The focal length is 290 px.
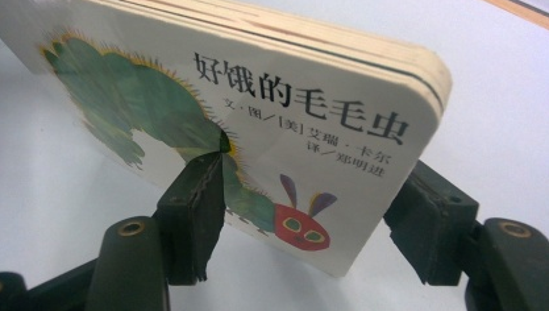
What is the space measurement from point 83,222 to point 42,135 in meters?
0.096

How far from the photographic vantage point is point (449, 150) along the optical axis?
18.9 cm

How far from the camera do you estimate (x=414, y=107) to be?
1.82 inches

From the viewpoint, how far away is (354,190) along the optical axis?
0.071m

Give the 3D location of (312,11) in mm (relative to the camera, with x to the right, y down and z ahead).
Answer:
(41, -156, 307)

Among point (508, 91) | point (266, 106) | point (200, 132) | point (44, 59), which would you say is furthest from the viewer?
point (508, 91)

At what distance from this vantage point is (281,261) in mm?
154

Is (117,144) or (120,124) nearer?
(120,124)

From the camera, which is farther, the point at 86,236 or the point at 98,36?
the point at 86,236

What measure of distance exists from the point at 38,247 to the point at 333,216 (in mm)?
178

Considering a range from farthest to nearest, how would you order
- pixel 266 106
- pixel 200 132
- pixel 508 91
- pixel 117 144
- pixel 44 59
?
pixel 508 91 > pixel 117 144 > pixel 44 59 > pixel 200 132 > pixel 266 106

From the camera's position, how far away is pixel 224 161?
9.2cm

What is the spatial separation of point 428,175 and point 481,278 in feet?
0.090

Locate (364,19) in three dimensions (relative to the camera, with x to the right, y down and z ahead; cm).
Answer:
(9.2, -14.0, 29.1)

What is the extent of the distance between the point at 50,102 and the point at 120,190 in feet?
0.414

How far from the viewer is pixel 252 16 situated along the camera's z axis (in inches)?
2.25

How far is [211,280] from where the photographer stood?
15.0cm

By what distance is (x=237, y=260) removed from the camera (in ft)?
0.510

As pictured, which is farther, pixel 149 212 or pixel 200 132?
pixel 149 212

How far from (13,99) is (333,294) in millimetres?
299

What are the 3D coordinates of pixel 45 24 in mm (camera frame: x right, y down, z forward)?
(-69, -39, 86)

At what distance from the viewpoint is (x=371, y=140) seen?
0.056m
